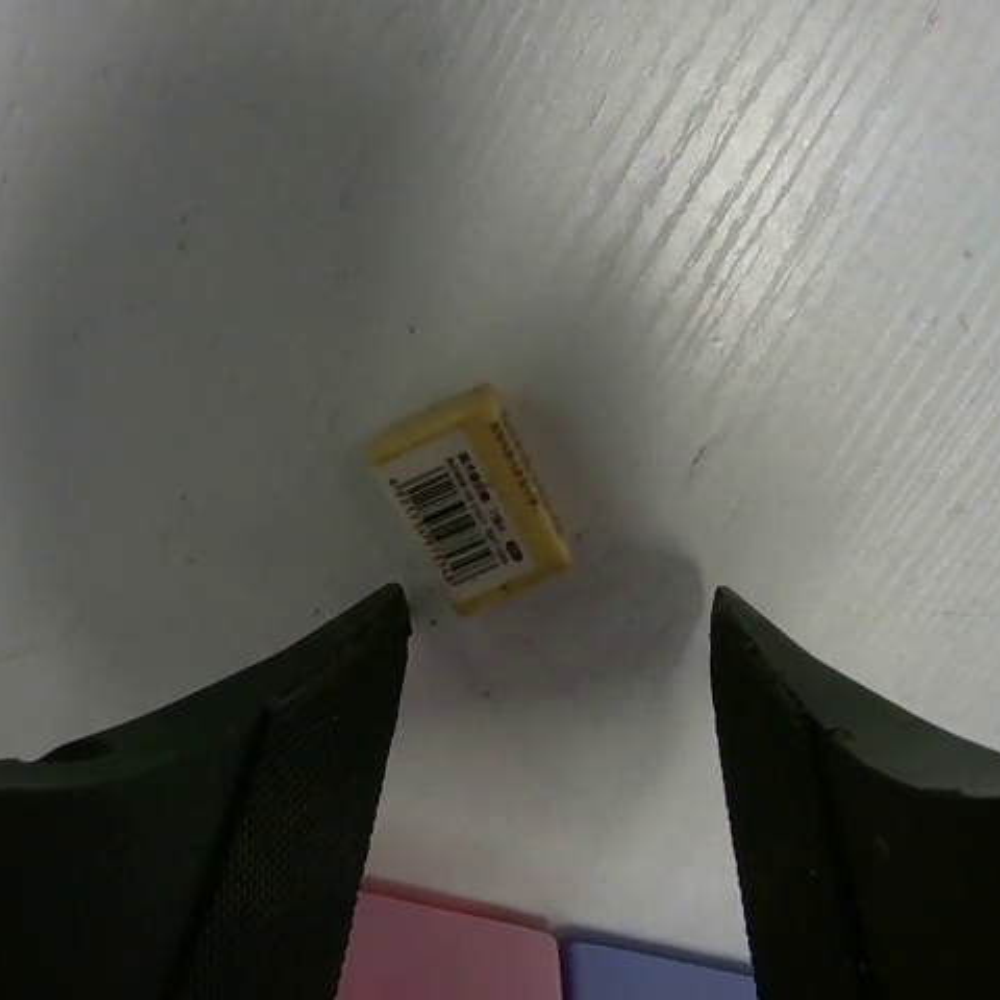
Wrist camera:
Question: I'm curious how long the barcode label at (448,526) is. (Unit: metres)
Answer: Best guess, 0.027m.

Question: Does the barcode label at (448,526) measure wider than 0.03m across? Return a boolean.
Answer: false

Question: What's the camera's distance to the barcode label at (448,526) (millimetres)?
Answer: The camera is 133mm from the barcode label at (448,526).

